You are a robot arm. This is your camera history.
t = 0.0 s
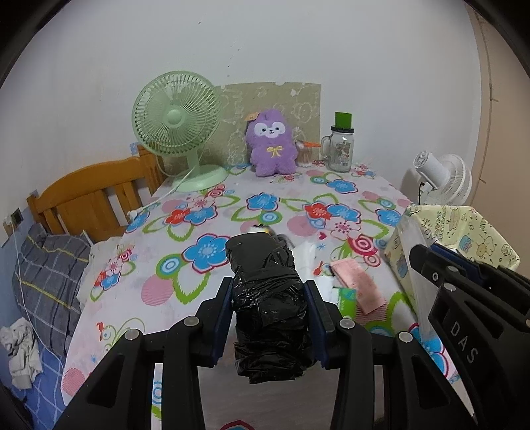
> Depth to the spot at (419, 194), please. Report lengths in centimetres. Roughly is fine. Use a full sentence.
Measured from the camera, the spot at (419, 194) is 66 centimeters away.
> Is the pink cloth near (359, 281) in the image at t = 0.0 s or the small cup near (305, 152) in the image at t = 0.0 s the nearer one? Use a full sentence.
The nearer to the camera, of the pink cloth near (359, 281) in the image at t = 0.0 s and the small cup near (305, 152) in the image at t = 0.0 s, is the pink cloth.
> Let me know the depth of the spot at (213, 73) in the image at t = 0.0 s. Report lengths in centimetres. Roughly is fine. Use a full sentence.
The spot at (213, 73) in the image at t = 0.0 s lies at roughly 49 centimeters from the camera.
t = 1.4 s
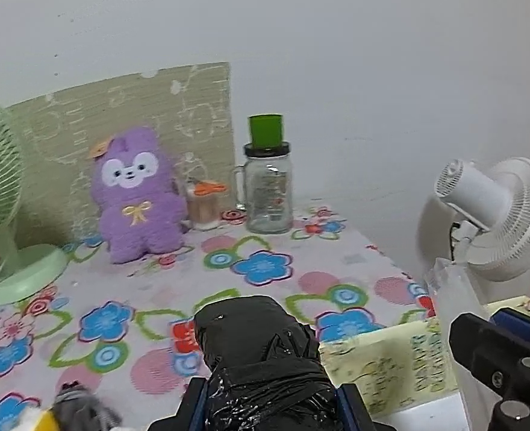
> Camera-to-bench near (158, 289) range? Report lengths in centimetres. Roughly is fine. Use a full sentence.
The scene depth at the bench near (158, 289) is 47 centimeters.
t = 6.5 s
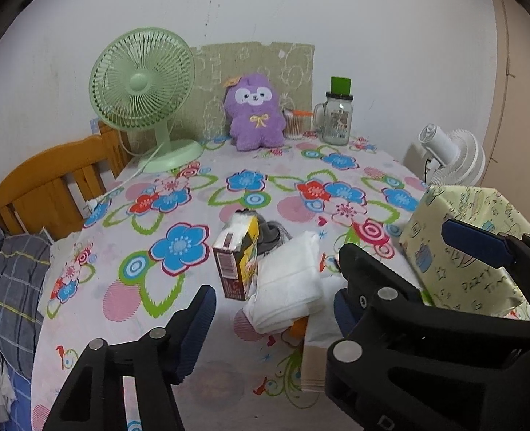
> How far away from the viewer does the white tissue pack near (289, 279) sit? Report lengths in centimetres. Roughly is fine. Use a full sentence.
The distance from the camera to the white tissue pack near (289, 279) comes out to 18 centimeters.
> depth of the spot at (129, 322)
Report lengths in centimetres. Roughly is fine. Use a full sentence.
Seen from the camera, the spot at (129, 322) lies at a depth of 19 centimeters.
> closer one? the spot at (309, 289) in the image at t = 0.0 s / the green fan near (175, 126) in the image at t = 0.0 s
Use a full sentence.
Checking the spot at (309, 289) in the image at t = 0.0 s against the green fan near (175, 126) in the image at t = 0.0 s, the one with less depth is the spot at (309, 289) in the image at t = 0.0 s.
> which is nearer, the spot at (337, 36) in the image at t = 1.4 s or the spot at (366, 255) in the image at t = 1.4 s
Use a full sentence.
In the depth comparison of the spot at (337, 36) in the image at t = 1.4 s and the spot at (366, 255) in the image at t = 1.4 s, the closer one is the spot at (366, 255) in the image at t = 1.4 s.
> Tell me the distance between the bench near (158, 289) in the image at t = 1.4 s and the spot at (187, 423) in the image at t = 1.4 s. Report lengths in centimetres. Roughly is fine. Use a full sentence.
The direct distance between the bench near (158, 289) in the image at t = 1.4 s and the spot at (187, 423) in the image at t = 1.4 s works out to 41 centimeters.
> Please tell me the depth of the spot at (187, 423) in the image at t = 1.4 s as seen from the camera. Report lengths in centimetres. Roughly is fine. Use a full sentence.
The distance from the camera to the spot at (187, 423) in the image at t = 1.4 s comes out to 8 centimeters.
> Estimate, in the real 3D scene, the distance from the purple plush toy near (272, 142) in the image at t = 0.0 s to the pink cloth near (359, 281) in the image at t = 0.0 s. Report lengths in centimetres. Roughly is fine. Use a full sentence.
Taking depth into account, the purple plush toy near (272, 142) in the image at t = 0.0 s and the pink cloth near (359, 281) in the image at t = 0.0 s are 45 centimeters apart.
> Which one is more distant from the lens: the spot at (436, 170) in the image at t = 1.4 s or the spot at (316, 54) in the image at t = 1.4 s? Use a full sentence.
Of the spot at (436, 170) in the image at t = 1.4 s and the spot at (316, 54) in the image at t = 1.4 s, the camera is farther from the spot at (436, 170) in the image at t = 1.4 s.
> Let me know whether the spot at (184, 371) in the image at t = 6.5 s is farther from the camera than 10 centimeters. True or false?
False.
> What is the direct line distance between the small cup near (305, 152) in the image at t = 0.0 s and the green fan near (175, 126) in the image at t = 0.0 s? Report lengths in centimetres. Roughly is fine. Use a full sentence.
The vector from the small cup near (305, 152) in the image at t = 0.0 s to the green fan near (175, 126) in the image at t = 0.0 s has a length of 39 centimeters.
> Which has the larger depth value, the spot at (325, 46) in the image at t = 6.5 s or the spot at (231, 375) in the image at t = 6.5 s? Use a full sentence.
Comparing the spot at (231, 375) in the image at t = 6.5 s and the spot at (325, 46) in the image at t = 6.5 s, the more distant object is the spot at (325, 46) in the image at t = 6.5 s.
